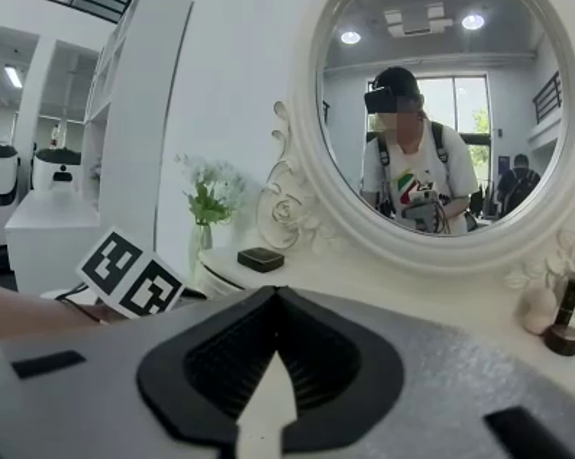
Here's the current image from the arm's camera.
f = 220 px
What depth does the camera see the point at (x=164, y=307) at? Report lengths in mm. 205 mm
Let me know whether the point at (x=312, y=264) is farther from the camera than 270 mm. yes
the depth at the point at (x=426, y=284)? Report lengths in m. 0.315 m
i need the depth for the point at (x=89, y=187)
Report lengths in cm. 103.9 cm
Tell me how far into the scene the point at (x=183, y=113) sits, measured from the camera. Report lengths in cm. 69.3 cm
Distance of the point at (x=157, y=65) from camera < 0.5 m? no
